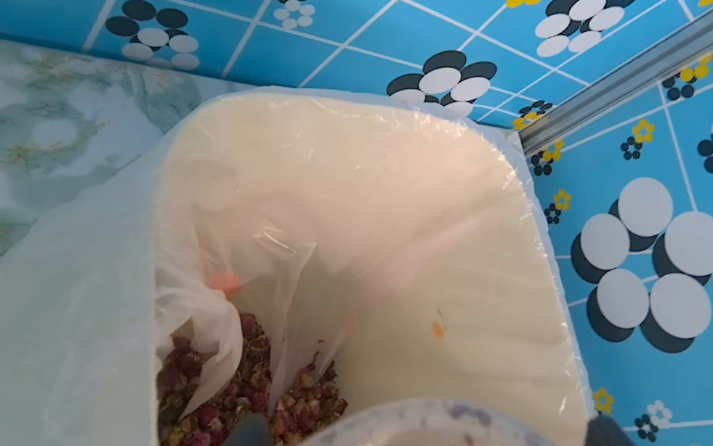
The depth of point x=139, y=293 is 159 mm.
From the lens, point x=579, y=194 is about 742 mm away.
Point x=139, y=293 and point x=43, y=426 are 56 mm apart.
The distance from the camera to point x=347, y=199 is 282 mm.
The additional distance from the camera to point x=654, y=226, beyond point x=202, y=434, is 290 mm.
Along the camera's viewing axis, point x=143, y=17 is 441 mm out.
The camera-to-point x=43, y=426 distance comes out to 177 mm.
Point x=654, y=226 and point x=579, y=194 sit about 126 mm from each other.
